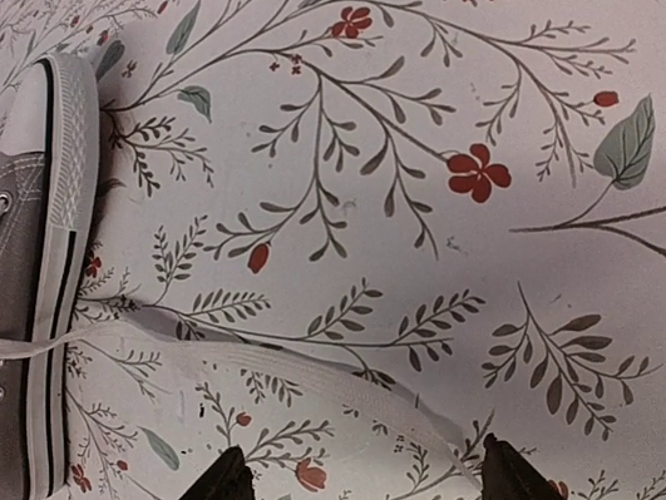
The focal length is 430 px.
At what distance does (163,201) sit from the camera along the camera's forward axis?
0.173m

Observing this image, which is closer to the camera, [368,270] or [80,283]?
[368,270]

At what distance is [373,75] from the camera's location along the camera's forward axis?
0.139m

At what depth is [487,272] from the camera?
119mm

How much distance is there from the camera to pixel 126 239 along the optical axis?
18.1 cm

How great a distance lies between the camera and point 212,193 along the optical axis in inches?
6.37

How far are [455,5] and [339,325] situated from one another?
0.118m

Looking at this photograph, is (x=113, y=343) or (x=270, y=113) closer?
(x=270, y=113)

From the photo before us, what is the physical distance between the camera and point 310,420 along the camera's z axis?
0.452ft

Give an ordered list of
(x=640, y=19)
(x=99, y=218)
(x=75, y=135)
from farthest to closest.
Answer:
(x=99, y=218), (x=75, y=135), (x=640, y=19)

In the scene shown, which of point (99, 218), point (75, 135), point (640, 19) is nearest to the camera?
point (640, 19)

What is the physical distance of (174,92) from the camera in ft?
0.583

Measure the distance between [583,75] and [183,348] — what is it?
175 mm

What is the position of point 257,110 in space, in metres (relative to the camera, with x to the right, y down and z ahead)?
(-0.029, -0.053, 0.157)

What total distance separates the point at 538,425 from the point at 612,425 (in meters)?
0.023

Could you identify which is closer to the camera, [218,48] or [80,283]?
[218,48]

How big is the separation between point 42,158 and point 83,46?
11.4cm

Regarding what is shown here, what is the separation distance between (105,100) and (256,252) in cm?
13.5

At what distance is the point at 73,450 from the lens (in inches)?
7.58

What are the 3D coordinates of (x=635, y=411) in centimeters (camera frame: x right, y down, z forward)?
(8.8, 4.8, 9.7)

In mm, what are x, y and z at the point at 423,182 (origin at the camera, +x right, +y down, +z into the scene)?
(28, -21, 129)

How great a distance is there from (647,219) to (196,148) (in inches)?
6.54

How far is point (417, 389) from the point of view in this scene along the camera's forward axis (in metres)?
0.125
